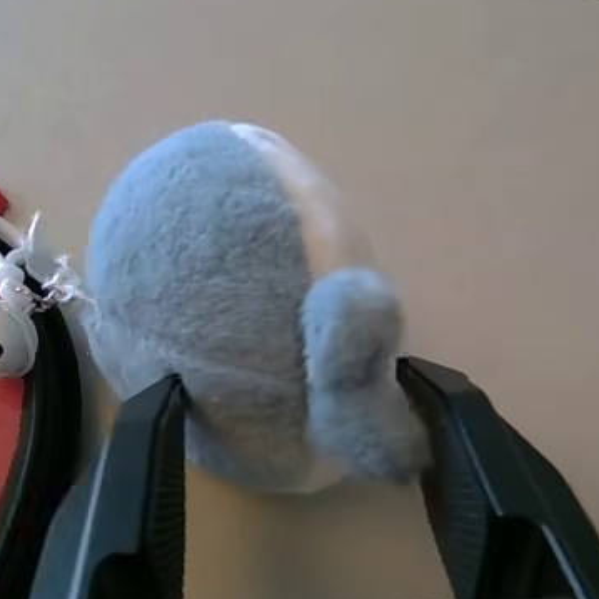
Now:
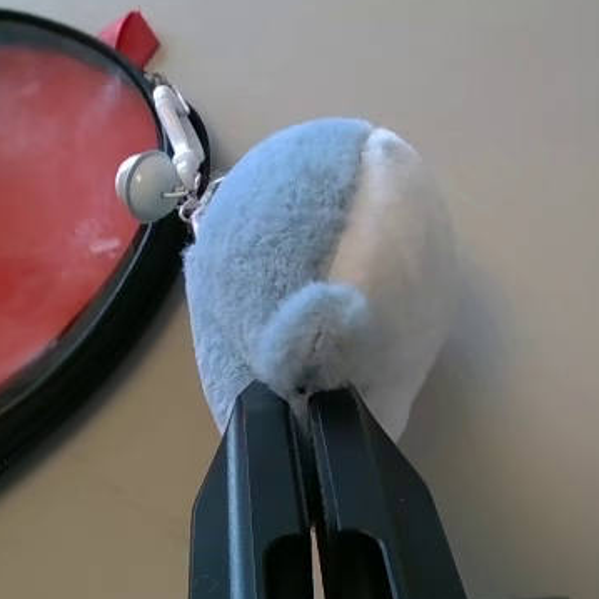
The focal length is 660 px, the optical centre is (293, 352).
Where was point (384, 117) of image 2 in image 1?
hidden
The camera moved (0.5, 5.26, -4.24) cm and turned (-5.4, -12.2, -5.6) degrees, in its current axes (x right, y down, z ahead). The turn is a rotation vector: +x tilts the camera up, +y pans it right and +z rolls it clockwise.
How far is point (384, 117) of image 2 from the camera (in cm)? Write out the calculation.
In image 1: hidden, so can't triangulate
Depth ≈ 24.6 cm
